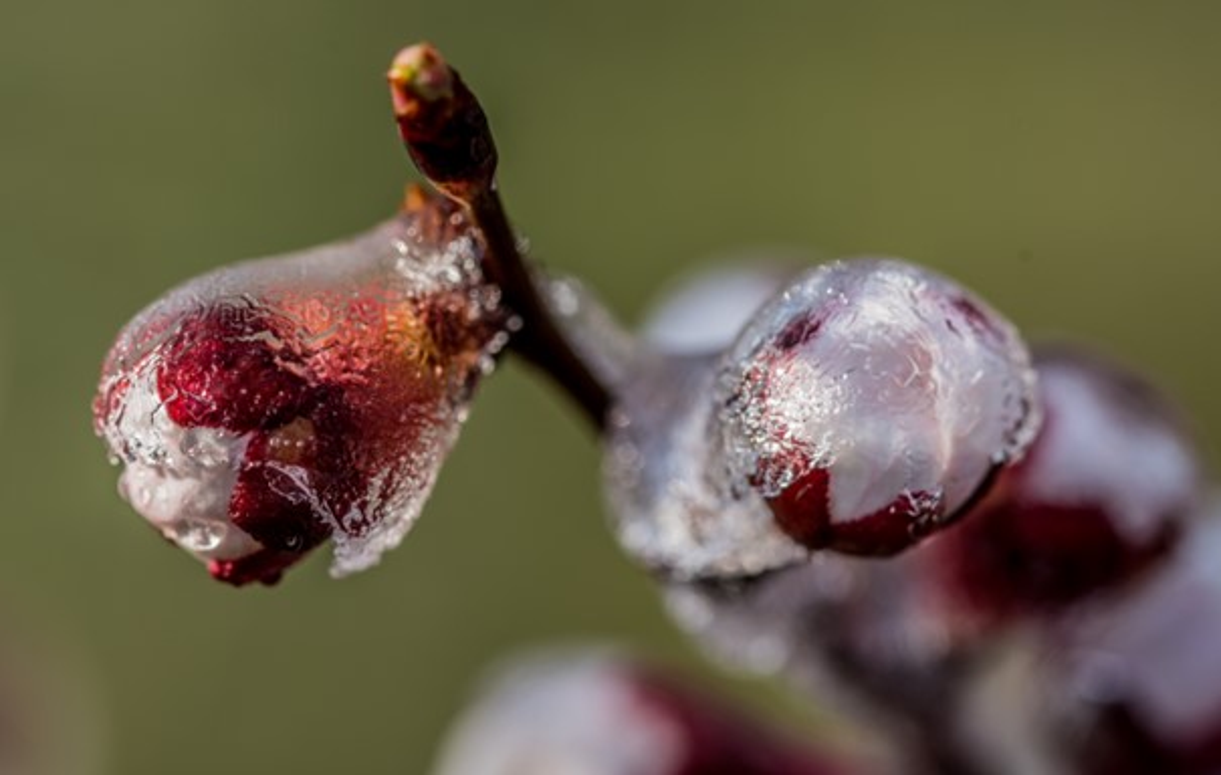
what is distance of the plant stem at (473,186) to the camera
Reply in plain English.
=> From the look of it, the plant stem at (473,186) is 4.1 inches from the camera.
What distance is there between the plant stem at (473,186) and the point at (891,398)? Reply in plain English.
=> The real-world distance between the plant stem at (473,186) and the point at (891,398) is approximately 0.6 inches.
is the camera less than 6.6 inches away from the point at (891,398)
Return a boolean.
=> true
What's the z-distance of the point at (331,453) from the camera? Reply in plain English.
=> The image puts the point at (331,453) at a depth of 4.0 inches.
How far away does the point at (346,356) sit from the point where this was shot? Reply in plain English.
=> Looking through the camera, the point at (346,356) is about 4.1 inches away.
